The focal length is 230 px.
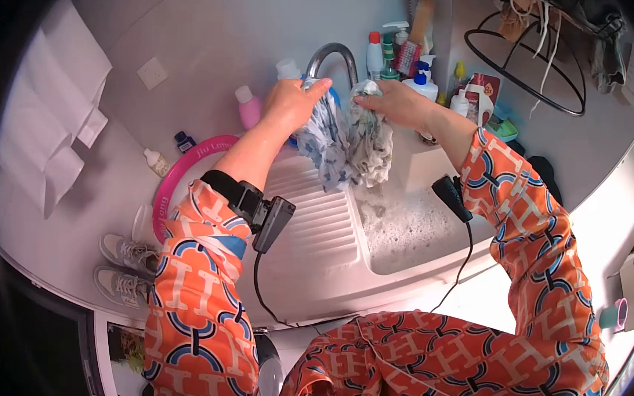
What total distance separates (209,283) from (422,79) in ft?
1.824

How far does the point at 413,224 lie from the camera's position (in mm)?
580

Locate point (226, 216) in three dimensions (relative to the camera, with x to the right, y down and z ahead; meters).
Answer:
(-0.084, 0.017, 0.198)

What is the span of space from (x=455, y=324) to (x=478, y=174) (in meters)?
0.184

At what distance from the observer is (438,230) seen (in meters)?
0.552

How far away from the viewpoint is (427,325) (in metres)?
0.247

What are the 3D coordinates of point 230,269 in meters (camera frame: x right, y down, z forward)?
(-0.083, 0.067, 0.195)

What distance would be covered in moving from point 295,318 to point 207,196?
345mm

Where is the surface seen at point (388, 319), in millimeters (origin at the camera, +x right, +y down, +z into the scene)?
(111, 195, 310)

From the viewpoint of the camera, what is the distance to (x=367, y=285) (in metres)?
0.429

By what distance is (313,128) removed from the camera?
1.079 ft

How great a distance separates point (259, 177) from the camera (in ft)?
0.770

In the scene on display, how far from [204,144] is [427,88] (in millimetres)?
681

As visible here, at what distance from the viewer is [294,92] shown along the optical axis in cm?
26.3

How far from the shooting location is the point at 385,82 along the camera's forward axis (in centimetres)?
27.2

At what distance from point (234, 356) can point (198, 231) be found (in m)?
0.117

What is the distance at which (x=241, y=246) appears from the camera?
224 millimetres
